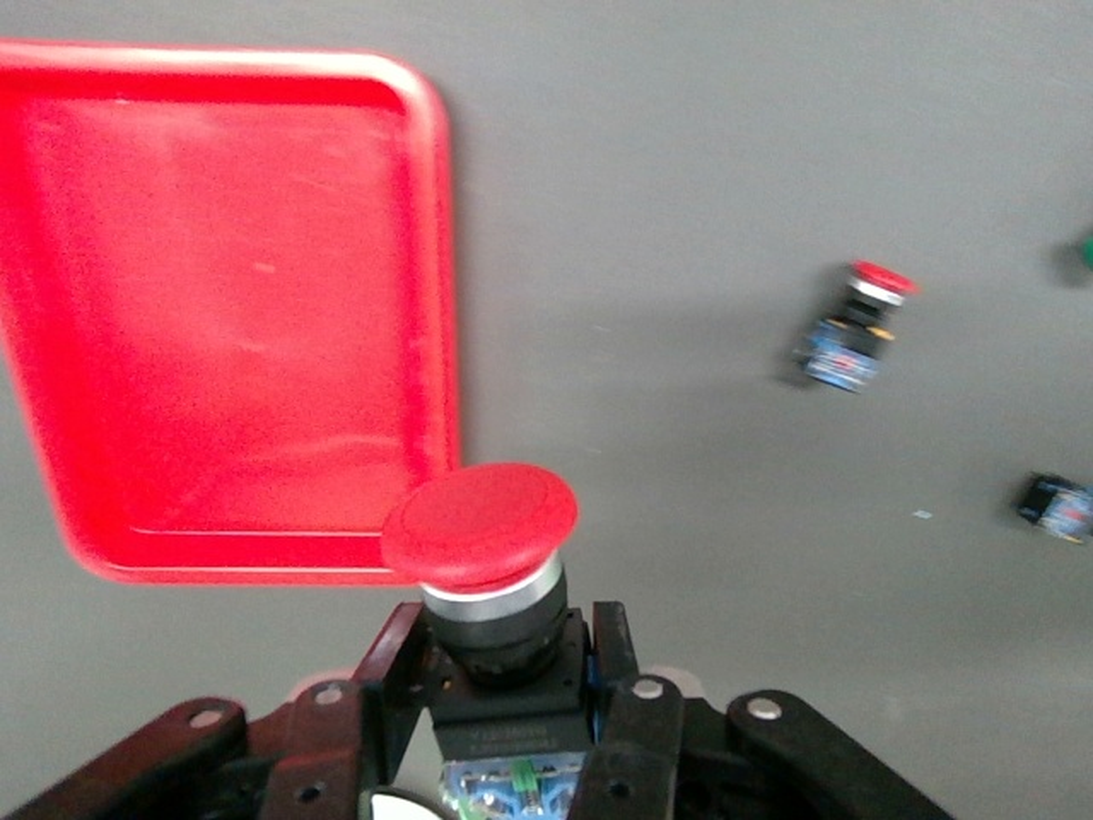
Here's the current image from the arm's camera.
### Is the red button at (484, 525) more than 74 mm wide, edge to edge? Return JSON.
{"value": false}

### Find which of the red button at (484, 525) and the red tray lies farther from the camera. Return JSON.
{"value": "red tray"}

